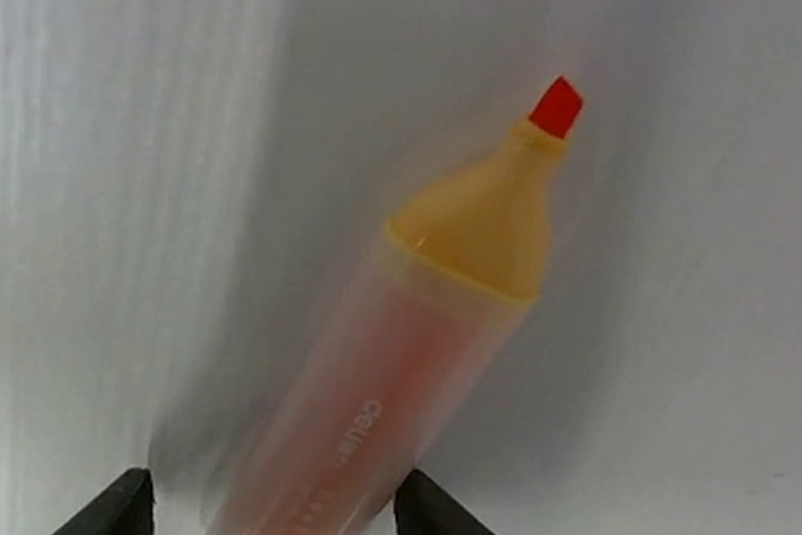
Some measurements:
Input: Q: how far are the fingertips from the orange marker at x=446, y=284 in cm? A rough figure will do. Answer in a sentence.
Output: Measured at the fingertips, my distance to the orange marker at x=446, y=284 is 5 cm.
